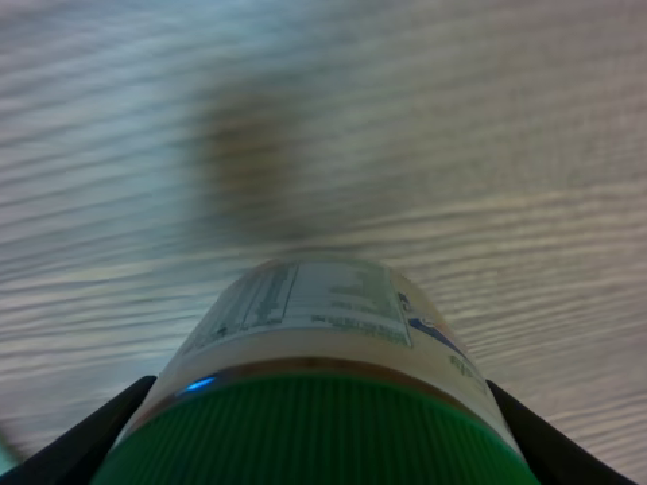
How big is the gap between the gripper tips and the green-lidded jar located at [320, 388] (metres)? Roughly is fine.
0.04 metres

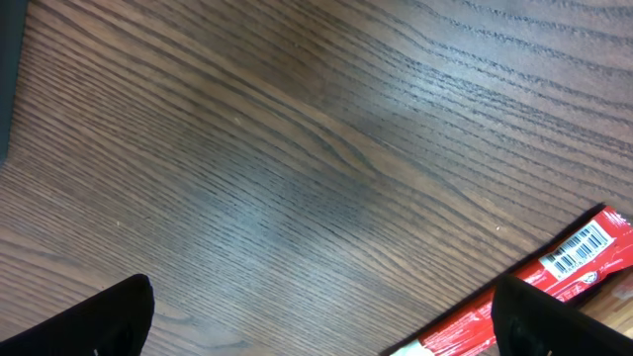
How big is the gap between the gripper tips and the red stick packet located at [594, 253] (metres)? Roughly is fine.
0.16 metres

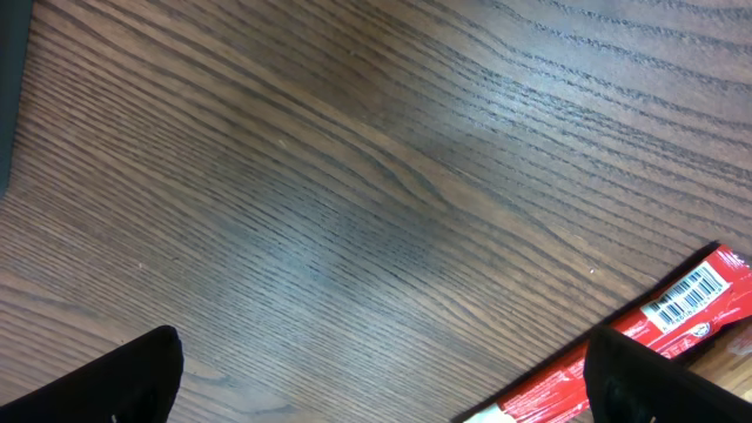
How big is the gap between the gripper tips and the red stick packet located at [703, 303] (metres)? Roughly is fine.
0.16 metres

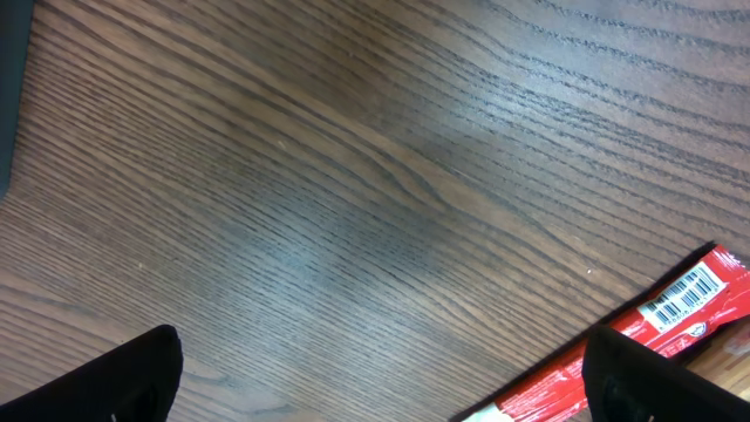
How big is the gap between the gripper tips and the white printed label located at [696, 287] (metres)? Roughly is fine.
0.16 metres

